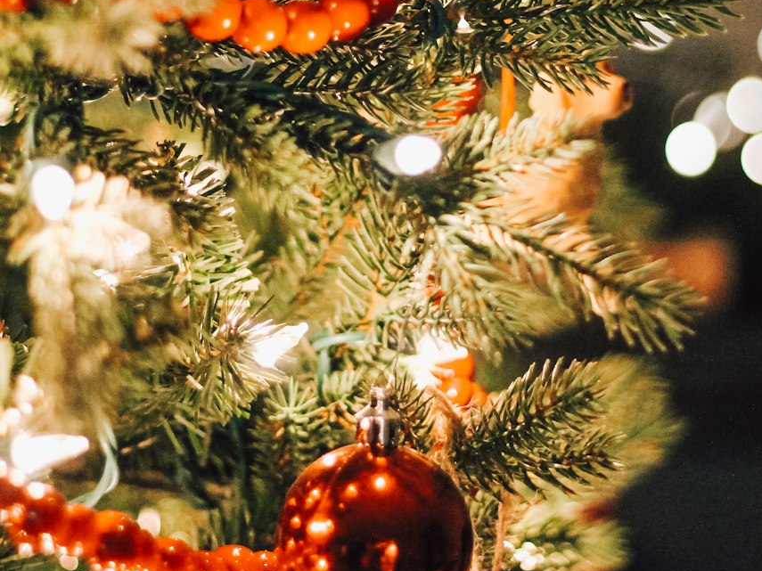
the shiny red ornament at <373, 535>–the string light at <45, 450> distance:
0.101 metres
